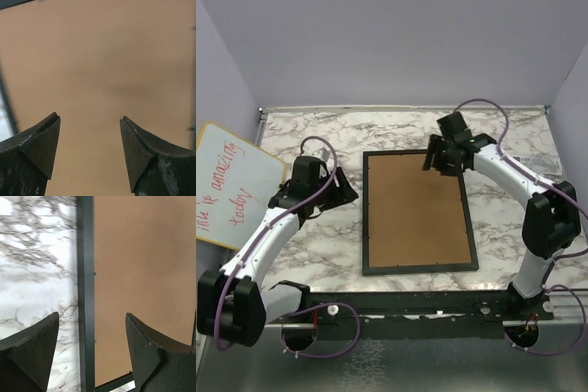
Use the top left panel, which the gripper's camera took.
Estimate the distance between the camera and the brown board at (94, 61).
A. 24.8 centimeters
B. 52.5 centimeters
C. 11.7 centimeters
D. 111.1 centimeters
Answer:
A
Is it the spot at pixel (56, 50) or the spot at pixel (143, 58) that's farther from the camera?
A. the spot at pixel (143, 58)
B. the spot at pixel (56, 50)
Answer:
B
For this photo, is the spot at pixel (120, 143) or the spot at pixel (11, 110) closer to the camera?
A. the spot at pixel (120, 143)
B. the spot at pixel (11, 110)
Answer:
A
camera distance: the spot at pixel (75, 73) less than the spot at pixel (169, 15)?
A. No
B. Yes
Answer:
A
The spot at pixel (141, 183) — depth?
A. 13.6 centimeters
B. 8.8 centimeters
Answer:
B
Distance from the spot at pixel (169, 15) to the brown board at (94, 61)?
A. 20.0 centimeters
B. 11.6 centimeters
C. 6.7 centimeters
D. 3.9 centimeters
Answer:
B
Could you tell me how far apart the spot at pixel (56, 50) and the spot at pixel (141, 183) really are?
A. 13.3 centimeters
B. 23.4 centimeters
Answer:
B
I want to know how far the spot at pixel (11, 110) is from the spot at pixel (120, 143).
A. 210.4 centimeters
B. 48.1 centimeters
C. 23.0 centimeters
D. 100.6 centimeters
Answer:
C
